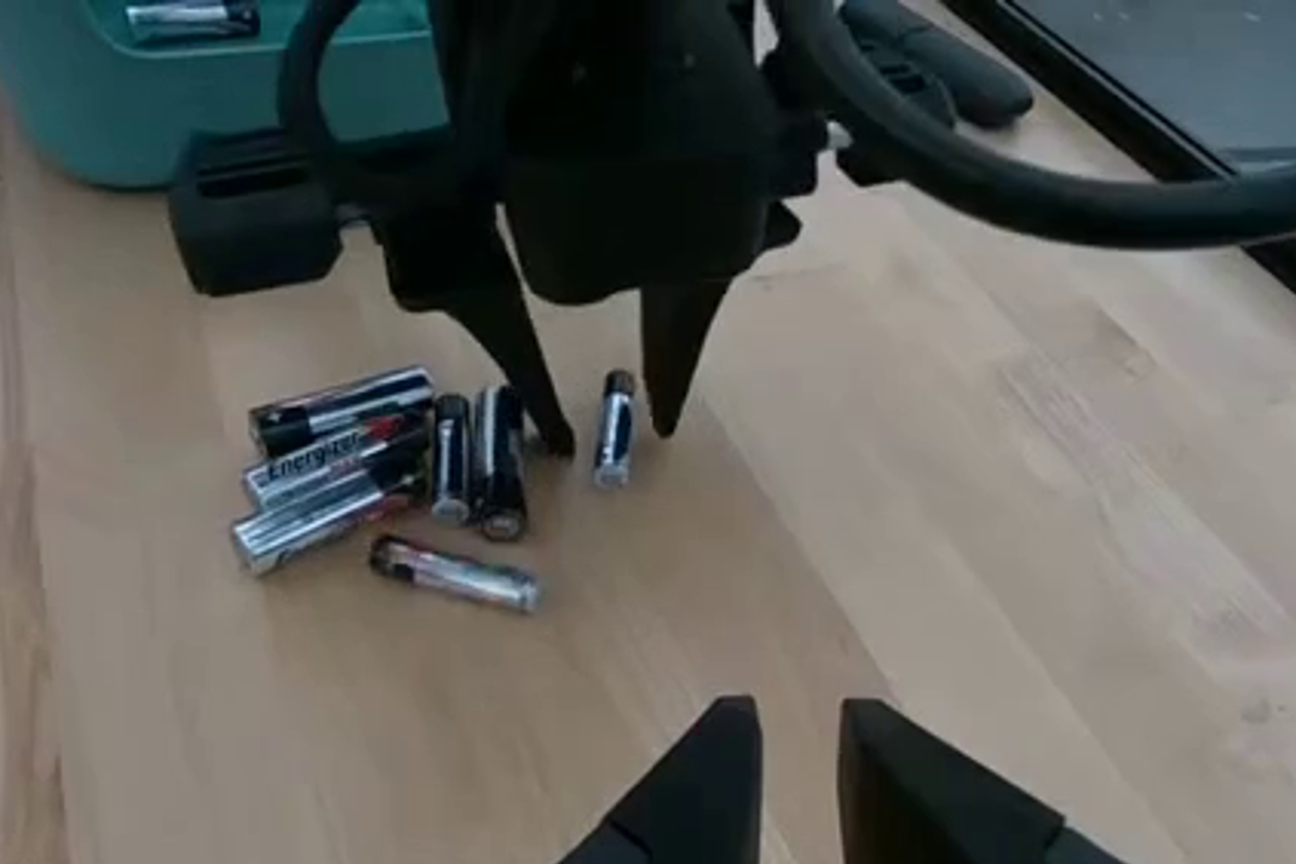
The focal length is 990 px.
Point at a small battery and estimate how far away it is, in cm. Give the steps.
Pixel: (494, 583)
Endpoints: (371, 552), (537, 596)
Apparent span = sqrt((537 - 371)**2 + (596 - 552)**2) = 172 px
Physical span ~ 4.3 cm
Distance = focal length * physical span / apparent span = 990 * 4.3 / 172 = 24.8 cm
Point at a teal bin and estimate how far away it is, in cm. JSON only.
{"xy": [111, 96], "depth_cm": 30.0}
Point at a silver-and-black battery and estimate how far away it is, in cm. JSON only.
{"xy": [451, 461], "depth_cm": 27.0}
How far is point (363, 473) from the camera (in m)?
0.262
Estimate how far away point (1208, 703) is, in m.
0.280
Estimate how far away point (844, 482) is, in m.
0.310
